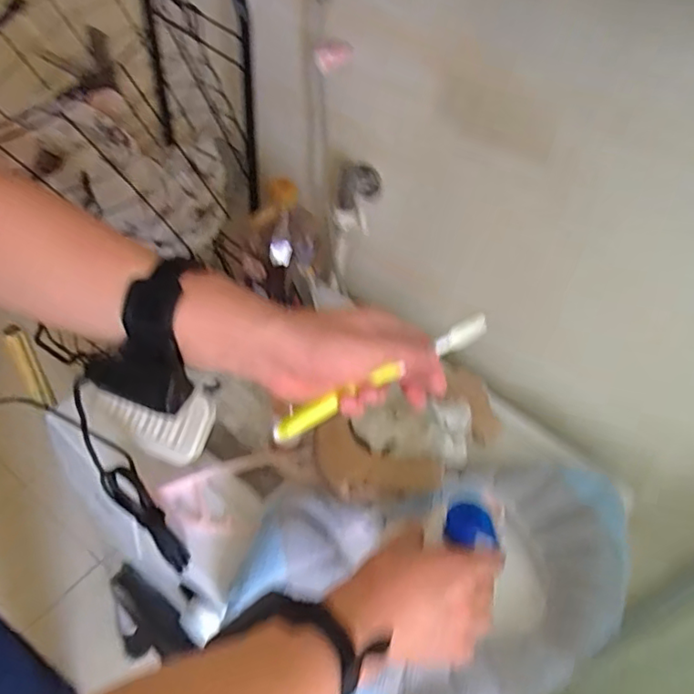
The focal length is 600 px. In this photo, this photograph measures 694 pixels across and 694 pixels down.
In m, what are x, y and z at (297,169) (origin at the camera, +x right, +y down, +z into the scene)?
(-0.069, -0.248, 0.839)

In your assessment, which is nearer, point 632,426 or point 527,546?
point 527,546

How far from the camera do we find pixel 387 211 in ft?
2.618

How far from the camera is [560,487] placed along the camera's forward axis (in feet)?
2.212

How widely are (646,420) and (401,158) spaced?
0.475 meters

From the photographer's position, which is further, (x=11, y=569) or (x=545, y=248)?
(x=11, y=569)

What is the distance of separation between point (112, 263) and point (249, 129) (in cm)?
50.1

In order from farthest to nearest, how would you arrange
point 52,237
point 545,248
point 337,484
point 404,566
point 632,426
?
point 632,426 → point 545,248 → point 337,484 → point 404,566 → point 52,237

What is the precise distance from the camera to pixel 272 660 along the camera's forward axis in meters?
0.347

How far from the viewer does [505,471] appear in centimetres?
69.9

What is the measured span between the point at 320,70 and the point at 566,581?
63.8cm

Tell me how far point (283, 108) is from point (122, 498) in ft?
1.738

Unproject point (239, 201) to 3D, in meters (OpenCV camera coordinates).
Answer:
(-0.159, -0.213, 0.881)

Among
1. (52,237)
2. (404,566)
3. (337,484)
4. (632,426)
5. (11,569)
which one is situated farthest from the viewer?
(11,569)

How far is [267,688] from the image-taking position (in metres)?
0.326

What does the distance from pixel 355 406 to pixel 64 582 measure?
1414 mm

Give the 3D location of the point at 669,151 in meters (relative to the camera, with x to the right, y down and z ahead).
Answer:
(0.297, -0.179, 0.551)

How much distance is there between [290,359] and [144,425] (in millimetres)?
342

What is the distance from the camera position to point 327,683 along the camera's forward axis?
348 millimetres

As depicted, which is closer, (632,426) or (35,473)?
(632,426)

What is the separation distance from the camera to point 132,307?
40.5cm

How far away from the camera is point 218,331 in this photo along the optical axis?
0.393 m

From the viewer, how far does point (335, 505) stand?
2.131 ft
